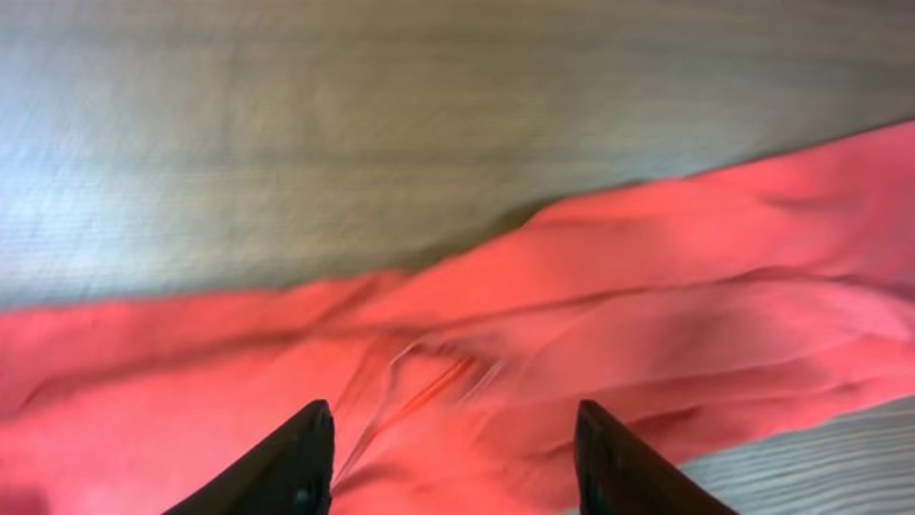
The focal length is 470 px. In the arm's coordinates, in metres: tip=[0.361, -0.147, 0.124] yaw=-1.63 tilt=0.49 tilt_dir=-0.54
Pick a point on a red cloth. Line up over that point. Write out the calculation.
Red cloth: pixel (696, 299)
Where the gripper would land: (391, 322)
Offset right in the image ≈ 0.168 m
Offset up in the image ≈ 0.007 m
Image right, in the arm's axes = (cos(yaw), sin(yaw)) = (cos(-1.63), sin(-1.63)) = (-0.059, -0.998)
Image up, in the arm's axes = (-sin(yaw), cos(yaw)) = (0.998, -0.059)
Move = offset right × image right + offset up × image up = 0.168 × (-0.059, -0.998) + 0.007 × (0.998, -0.059) = (-0.003, -0.168) m
Goal = tip + move = (0.361, -0.147) + (-0.003, -0.168) = (0.358, -0.315) m
Length of the move = √((-0.003)² + (-0.168)²) = 0.168 m
Already lined up (within 0.02 m)? 0.168 ≥ 0.02, so no
